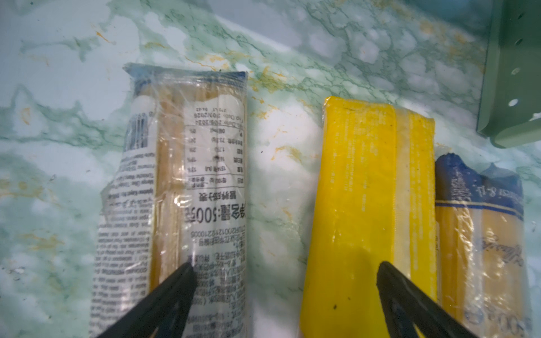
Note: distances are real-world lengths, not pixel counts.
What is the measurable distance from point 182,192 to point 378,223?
11.0cm

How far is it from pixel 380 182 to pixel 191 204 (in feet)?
0.36

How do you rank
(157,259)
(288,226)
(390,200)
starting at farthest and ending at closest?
(288,226), (390,200), (157,259)

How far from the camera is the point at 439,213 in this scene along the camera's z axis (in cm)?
12.2

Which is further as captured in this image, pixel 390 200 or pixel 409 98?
pixel 409 98

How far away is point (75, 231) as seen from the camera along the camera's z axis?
120mm

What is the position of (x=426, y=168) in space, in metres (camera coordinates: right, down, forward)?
(0.092, 0.003, 0.124)

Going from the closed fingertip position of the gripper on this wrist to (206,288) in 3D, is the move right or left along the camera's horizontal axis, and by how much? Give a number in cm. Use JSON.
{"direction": "left", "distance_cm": 3.8}

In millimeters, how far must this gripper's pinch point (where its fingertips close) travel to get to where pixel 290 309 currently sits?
51

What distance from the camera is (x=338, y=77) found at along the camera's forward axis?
0.16m

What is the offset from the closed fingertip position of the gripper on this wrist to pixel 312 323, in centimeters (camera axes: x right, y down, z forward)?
(1.5, 3.1, 0.9)

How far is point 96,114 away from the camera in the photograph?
133mm

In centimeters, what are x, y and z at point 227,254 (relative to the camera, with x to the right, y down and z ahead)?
(-3.1, 4.6, 10.2)

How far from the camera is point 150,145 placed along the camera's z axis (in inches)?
4.03

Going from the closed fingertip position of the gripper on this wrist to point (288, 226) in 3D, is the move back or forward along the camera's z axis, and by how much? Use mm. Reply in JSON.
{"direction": "forward", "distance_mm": 40}

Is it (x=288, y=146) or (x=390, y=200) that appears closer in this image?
(x=390, y=200)

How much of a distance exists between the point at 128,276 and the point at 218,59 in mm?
144

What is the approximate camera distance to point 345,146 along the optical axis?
0.396 ft

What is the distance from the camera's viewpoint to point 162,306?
67 millimetres

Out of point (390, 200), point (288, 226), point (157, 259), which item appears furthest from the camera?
point (288, 226)

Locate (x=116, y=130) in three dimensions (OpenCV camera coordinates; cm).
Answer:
(-12.0, -2.2, 13.3)

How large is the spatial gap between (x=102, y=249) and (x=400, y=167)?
170mm

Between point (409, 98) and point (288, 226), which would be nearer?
point (288, 226)

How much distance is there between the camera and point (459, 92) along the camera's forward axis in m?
0.17

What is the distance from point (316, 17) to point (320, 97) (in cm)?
7.2

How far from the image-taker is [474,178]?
11.9 cm

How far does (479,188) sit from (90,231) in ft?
0.81
